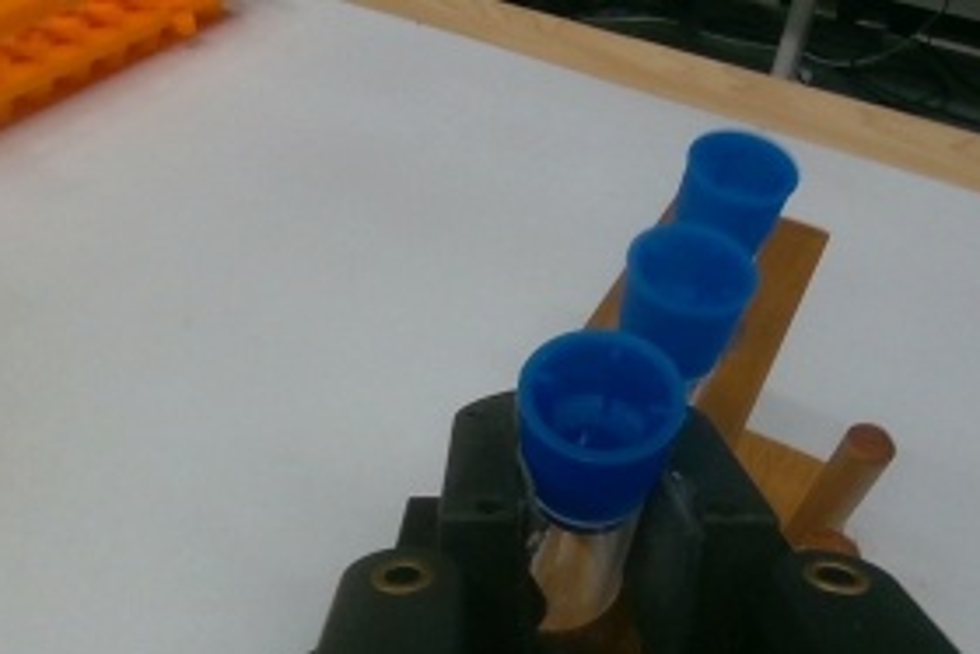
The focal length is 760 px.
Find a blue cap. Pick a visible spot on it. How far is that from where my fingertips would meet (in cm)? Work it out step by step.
Where the fingertips would meet: pixel (559, 462), depth ≈ 11.2 cm
Blue cap: pixel (600, 393), depth ≈ 8.4 cm
Forward = object depth - fingertip depth = 8.4 - 11.2 = -2.8 cm
Right of the fingertips ≈ 0.2 cm
Down from the fingertips ≈ -0.9 cm
Total distance = √(forward² + right² + down²) = √((-2.8)² + 0.2² + (-0.9)²) = 2.9 cm
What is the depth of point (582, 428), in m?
0.085
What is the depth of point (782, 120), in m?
0.403
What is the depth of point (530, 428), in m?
0.078
